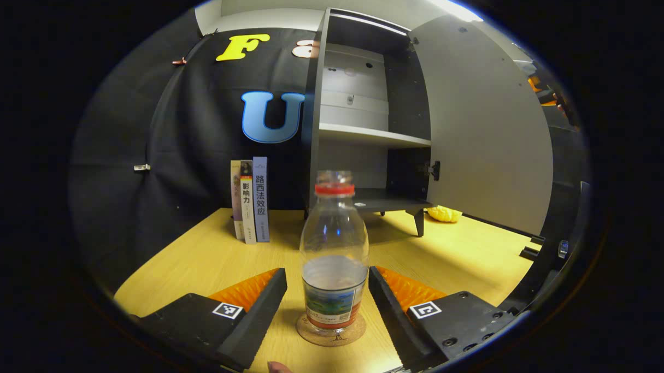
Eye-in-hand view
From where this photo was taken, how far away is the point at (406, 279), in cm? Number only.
11.3
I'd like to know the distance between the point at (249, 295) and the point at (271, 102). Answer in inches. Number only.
33.1
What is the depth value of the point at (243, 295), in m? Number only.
0.087
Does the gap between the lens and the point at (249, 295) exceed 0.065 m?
yes
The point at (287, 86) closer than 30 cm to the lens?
no
